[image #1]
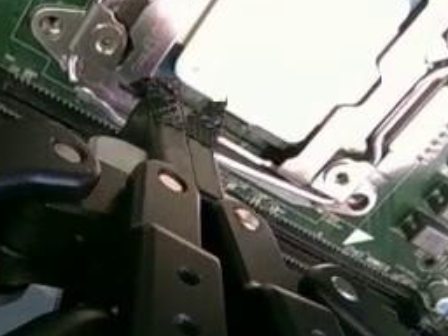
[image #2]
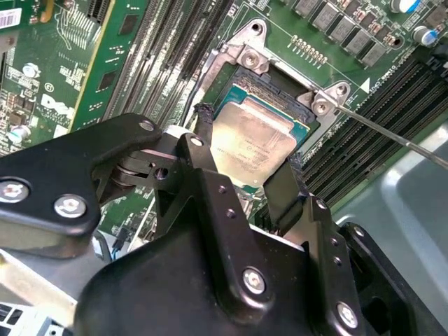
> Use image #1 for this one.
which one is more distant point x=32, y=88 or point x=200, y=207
Point x=32, y=88.
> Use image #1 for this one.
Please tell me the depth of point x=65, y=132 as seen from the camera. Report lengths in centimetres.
11.7 centimetres.
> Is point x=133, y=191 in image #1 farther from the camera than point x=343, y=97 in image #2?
No.
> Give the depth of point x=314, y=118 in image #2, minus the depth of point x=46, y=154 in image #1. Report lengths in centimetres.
5.1 centimetres.
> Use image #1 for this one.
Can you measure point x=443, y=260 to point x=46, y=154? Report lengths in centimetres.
13.9 centimetres.
